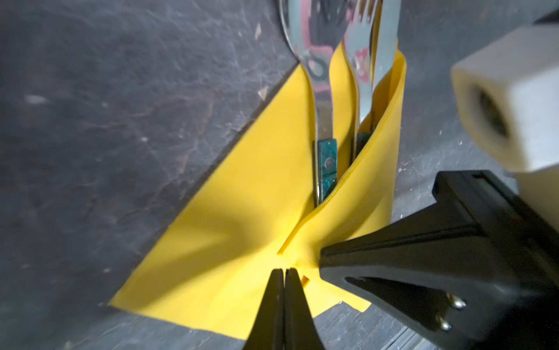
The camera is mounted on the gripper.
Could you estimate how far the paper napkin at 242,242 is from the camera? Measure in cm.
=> Around 10.6 cm.
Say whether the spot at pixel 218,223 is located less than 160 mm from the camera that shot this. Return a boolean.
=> True
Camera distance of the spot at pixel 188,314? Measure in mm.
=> 100 mm, roughly.
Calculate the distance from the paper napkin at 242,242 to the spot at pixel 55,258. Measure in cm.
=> Roughly 7.1 cm in a straight line.
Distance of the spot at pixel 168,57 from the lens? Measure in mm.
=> Somewhere near 74 mm.
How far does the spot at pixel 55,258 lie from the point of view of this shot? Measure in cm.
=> 7.1 cm or so.
